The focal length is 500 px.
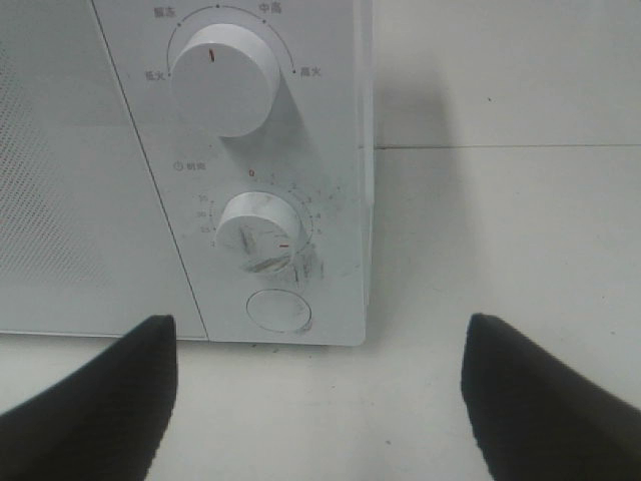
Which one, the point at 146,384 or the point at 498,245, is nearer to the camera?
the point at 146,384

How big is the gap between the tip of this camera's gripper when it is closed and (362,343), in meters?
0.173

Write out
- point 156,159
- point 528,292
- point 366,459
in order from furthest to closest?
1. point 528,292
2. point 366,459
3. point 156,159

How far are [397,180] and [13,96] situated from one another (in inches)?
12.29

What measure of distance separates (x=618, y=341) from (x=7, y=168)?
347 millimetres

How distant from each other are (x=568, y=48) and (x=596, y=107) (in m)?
0.171

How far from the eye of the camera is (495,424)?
0.103m

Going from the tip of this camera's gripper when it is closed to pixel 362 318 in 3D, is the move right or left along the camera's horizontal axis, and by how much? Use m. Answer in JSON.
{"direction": "right", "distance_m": 0.022}

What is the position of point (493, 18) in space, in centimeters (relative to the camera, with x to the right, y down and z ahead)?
(26.2, -30.8, 76.6)

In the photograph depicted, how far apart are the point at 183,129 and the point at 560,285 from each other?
27.1cm

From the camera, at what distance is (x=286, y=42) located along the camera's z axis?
181 mm

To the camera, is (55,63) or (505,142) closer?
(55,63)

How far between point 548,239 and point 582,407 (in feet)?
1.079

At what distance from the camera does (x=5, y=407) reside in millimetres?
292

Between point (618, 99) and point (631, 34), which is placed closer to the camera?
point (618, 99)

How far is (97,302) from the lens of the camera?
0.289 metres

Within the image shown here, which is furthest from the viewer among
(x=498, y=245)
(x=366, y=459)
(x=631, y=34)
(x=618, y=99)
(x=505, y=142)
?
(x=631, y=34)

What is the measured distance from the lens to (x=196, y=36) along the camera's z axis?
0.177 meters

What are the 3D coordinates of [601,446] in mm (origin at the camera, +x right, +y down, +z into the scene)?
(38, 31, 69)

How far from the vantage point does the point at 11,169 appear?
0.769ft

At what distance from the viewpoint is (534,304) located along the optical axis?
0.332 metres

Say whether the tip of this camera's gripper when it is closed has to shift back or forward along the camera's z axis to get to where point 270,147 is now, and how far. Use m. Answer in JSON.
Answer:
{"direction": "forward", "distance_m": 0.089}

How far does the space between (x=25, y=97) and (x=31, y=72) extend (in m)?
0.013

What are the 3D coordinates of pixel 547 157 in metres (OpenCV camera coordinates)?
(0.210, -0.059, 0.466)

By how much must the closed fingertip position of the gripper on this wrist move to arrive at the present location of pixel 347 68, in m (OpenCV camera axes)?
(0.010, -0.088, 0.064)

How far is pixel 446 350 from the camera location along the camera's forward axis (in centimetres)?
30.6

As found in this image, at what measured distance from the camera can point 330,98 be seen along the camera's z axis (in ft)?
0.632
